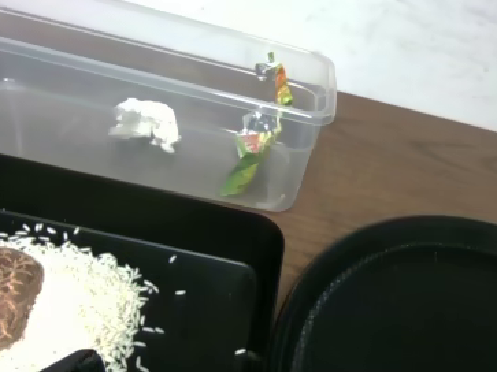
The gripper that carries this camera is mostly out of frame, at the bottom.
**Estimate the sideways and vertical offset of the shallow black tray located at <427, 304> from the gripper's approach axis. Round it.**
Right: 3 inches and down: 5 inches

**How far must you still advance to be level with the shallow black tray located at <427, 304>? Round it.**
About 8 inches

